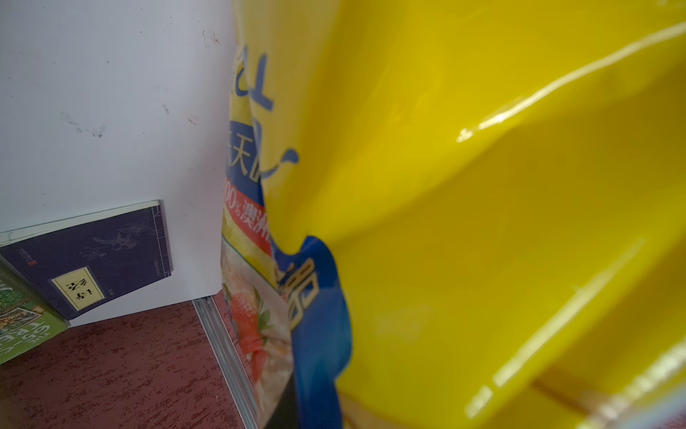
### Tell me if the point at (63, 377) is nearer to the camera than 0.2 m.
No.

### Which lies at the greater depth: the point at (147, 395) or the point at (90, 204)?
The point at (147, 395).

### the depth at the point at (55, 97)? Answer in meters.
About 0.186 m.

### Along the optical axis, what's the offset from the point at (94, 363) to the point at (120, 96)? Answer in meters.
About -0.223 m.

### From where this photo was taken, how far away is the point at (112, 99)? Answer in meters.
About 0.208 m.

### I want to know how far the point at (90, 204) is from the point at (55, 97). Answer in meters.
About 0.120 m.

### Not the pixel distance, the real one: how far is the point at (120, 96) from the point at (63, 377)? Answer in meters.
About 0.474 m.

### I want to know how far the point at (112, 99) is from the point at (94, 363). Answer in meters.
About 0.481 m.

